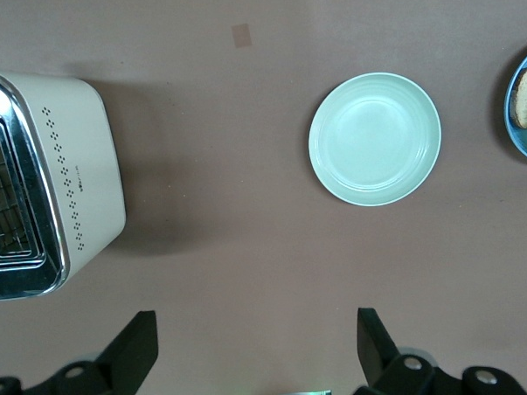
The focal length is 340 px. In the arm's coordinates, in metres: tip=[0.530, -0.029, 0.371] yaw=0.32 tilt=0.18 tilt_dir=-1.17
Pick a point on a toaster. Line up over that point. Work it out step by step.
Toaster: at (61, 200)
Spot straight below the gripper: (270, 163)
Error right in the picture: about -0.227 m
Error up in the picture: about -0.003 m
Picture right, in the arm's axes = (cos(yaw), sin(yaw)) = (cos(0.32), sin(0.32)) = (0.949, 0.315)
Picture up, in the arm's axes = (-sin(yaw), cos(yaw)) = (-0.315, 0.949)
Move = error right * picture right + error up * picture up = -0.227 * (0.949, 0.315) + (-0.003) * (-0.315, 0.949) = (-0.214, -0.074) m
Goal = tip + move = (0.530, -0.029) + (-0.214, -0.074) = (0.316, -0.103) m
Length of the move = sqrt((-0.214)^2 + (-0.074)^2) = 0.226 m
Lined up before the move (within 0.02 m)? 0.226 >= 0.02, so no
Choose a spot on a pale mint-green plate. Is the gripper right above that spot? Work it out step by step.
Pale mint-green plate: at (376, 128)
Spot straight below the gripper: (270, 163)
Error right in the picture: about 0.162 m
Error up in the picture: about 0.052 m
Picture right, in the arm's axes = (cos(yaw), sin(yaw)) = (cos(0.32), sin(0.32)) = (0.949, 0.315)
Picture up, in the arm's axes = (-sin(yaw), cos(yaw)) = (-0.315, 0.949)
Move = error right * picture right + error up * picture up = 0.162 * (0.949, 0.315) + 0.052 * (-0.315, 0.949) = (0.137, 0.100) m
Goal = tip + move = (0.530, -0.029) + (0.137, 0.100) = (0.667, 0.071) m
Length of the move = sqrt(0.137^2 + 0.100^2) = 0.170 m
Lined up (within 0.02 m)? 0.170 >= 0.02, so no
